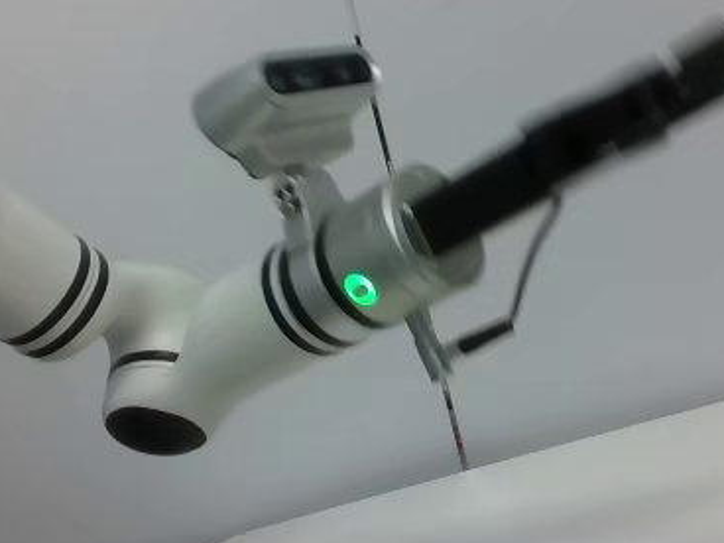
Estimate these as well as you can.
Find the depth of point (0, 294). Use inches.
22 in
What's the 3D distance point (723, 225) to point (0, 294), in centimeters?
54 cm
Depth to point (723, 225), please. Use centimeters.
87 cm
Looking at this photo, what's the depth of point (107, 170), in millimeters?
830 mm
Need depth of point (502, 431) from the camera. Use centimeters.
88 cm
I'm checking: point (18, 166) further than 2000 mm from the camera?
no
